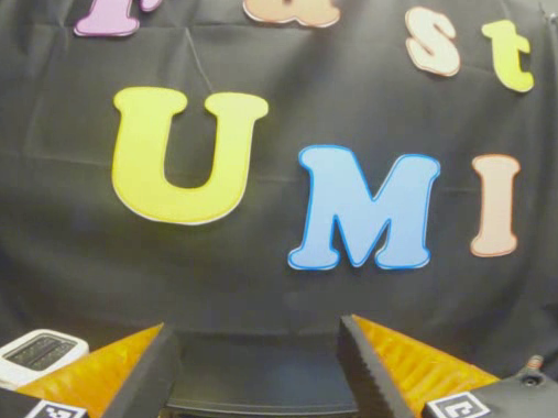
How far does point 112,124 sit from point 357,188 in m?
0.586

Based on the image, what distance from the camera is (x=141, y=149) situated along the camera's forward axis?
0.722 metres

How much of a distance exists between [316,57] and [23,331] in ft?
3.578

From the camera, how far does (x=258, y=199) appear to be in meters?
0.761

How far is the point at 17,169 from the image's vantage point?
2.199ft

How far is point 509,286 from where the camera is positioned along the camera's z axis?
85.1 cm

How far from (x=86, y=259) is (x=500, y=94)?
1.225 metres

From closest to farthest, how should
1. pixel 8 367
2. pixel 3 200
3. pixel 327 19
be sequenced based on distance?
1. pixel 8 367
2. pixel 3 200
3. pixel 327 19

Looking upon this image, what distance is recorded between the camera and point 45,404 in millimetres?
66

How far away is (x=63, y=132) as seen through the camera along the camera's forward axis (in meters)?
0.697

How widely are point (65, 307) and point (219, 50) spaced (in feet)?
2.612

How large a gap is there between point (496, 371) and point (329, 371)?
722 millimetres

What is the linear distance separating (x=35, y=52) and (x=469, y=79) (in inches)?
48.19

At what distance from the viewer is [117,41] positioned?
28.70 inches

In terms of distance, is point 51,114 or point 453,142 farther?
point 453,142

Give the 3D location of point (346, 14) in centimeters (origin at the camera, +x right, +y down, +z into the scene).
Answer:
(19.4, -58.2, 80.0)

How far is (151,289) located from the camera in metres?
0.721

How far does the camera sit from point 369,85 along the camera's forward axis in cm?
80.0

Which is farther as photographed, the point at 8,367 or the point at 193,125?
the point at 193,125

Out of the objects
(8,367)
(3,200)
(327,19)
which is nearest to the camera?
(8,367)

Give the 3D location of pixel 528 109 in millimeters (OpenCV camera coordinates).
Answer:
(806, -323, 873)

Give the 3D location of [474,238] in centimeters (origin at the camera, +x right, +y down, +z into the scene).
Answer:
(52.1, 10.1, 83.5)
